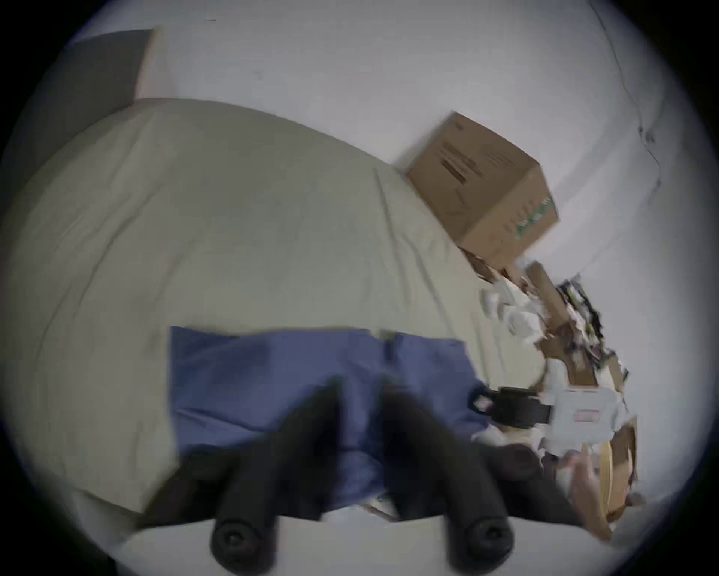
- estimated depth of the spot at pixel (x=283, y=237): 31 cm
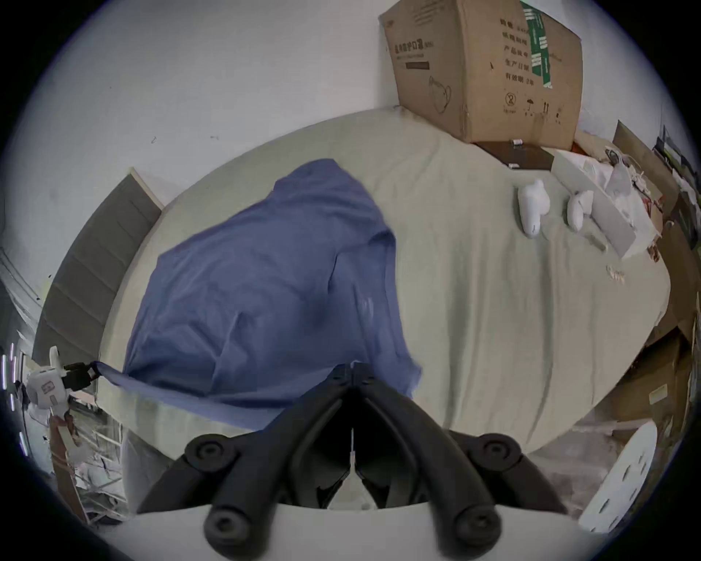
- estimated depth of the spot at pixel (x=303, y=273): 29 cm
